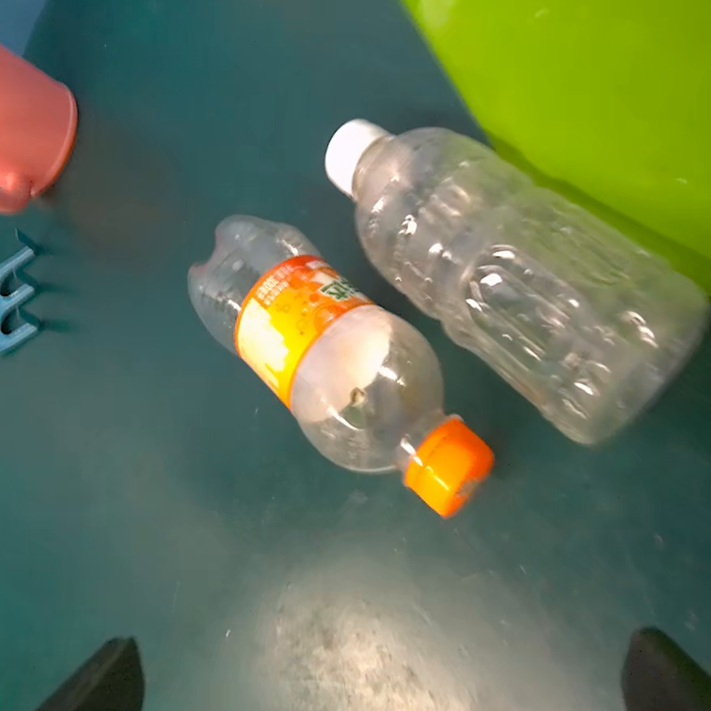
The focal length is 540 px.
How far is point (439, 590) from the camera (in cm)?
22.5
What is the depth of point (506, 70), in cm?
14.6
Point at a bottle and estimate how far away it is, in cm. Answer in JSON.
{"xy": [342, 360], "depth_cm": 20.2}
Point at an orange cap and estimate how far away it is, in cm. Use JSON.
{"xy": [454, 460], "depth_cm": 18.9}
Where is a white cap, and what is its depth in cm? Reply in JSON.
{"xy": [358, 133], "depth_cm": 23.4}
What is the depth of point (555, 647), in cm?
20.1
